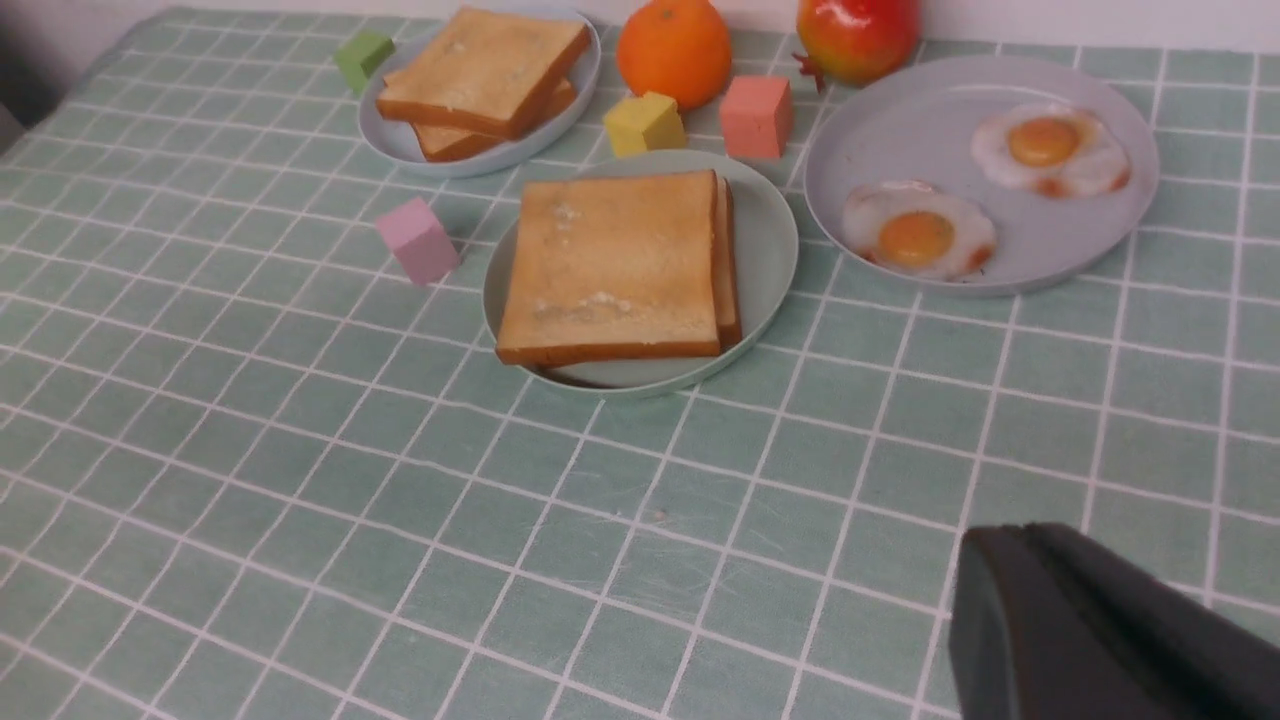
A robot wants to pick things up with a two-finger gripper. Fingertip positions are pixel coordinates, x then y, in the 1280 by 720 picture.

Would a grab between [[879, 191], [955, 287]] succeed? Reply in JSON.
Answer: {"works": false, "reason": "too_narrow"}

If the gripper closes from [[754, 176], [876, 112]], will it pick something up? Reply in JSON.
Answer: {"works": false, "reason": "finger_hits_object"}

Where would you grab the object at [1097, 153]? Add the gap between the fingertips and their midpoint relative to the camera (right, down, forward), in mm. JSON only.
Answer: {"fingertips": [[847, 272], [973, 196]], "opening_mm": 87, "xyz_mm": [142, -80, 511]}

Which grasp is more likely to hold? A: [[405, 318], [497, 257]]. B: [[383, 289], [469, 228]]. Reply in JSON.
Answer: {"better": "B", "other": "misses"}

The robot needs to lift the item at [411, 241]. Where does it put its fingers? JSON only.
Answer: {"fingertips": [[386, 276], [462, 233]]}

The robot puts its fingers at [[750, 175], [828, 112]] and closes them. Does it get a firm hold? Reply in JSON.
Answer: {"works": false, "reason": "slips"}

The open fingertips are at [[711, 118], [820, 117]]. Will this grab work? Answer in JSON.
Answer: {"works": true}

